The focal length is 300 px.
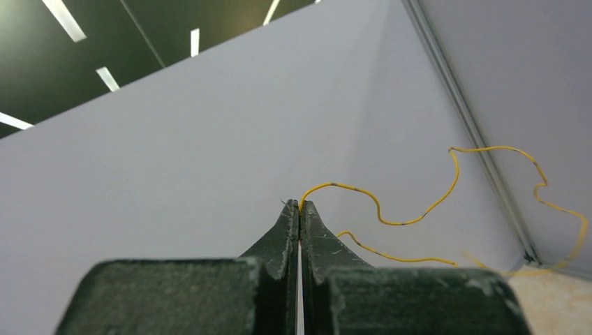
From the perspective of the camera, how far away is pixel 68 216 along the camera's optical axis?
0.54m

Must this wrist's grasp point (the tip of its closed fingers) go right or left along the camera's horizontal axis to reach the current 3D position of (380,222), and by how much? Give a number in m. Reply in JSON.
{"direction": "right", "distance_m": 0.205}

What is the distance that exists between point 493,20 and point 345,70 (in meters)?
0.36

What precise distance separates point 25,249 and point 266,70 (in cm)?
56.7

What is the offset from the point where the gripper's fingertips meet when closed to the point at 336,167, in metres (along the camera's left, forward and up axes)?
(-0.086, 0.587, 0.019)

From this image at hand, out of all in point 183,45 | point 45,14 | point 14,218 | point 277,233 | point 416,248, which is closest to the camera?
point 277,233

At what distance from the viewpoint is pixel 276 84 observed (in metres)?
0.69

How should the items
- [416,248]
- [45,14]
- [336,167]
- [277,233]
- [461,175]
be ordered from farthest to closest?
1. [45,14]
2. [461,175]
3. [416,248]
4. [336,167]
5. [277,233]

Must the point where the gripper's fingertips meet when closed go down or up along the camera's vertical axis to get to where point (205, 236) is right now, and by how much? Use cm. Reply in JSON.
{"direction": "down", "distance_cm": 12.5}

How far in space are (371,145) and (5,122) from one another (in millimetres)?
2688

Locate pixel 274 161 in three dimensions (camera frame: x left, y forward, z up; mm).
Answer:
(59, 682, 14)

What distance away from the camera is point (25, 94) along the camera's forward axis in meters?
2.17

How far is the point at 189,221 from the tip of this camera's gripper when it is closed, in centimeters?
52.6

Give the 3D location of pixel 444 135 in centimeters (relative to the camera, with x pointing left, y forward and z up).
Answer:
(-41.0, 85.8, 9.1)

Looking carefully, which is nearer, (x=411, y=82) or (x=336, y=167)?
(x=336, y=167)

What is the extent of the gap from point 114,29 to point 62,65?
470 mm

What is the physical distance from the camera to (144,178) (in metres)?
0.59

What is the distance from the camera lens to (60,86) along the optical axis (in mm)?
2257

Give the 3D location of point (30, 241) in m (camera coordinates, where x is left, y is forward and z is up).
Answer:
(0.473, 0.522, -0.129)

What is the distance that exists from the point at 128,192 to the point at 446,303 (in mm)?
649

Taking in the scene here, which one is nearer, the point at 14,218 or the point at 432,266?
the point at 14,218

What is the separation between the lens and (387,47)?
0.81 meters

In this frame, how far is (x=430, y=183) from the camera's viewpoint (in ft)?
2.73

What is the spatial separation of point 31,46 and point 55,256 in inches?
96.02

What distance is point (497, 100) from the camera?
78.9 centimetres

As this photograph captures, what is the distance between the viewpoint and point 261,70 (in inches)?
26.86

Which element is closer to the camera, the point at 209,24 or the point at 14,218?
the point at 14,218
